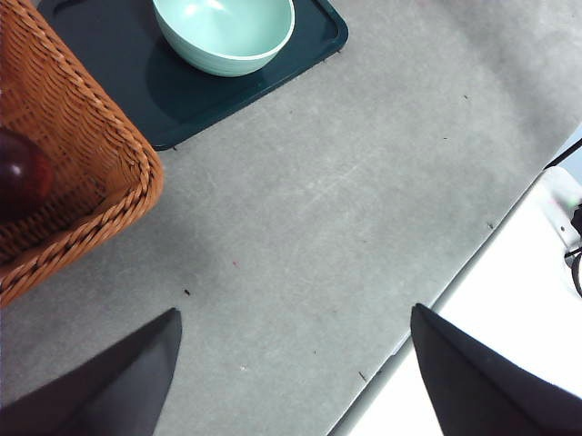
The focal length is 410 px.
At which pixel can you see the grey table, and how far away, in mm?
(346, 209), 388 mm

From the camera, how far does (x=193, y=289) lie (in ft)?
1.049

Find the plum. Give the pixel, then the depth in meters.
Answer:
(19, 174), 0.247 meters

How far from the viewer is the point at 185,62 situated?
378 millimetres

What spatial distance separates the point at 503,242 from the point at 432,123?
0.149m

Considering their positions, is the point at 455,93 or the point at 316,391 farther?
the point at 455,93

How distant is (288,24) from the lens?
36.9 cm

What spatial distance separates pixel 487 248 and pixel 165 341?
39.7 centimetres

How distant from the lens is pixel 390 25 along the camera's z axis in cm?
48.7

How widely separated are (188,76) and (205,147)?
0.070 m

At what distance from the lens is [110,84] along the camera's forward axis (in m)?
0.345

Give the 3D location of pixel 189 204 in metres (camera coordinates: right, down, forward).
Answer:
(-0.089, -0.011, 0.339)

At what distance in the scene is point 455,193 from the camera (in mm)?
439

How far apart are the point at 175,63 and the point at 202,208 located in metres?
0.139

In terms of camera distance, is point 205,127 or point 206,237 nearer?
point 206,237

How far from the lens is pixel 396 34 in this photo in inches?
19.12

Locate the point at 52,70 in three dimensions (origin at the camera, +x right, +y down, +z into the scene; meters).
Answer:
(-0.169, -0.102, 0.285)

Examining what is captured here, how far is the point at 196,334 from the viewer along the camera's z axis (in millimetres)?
310
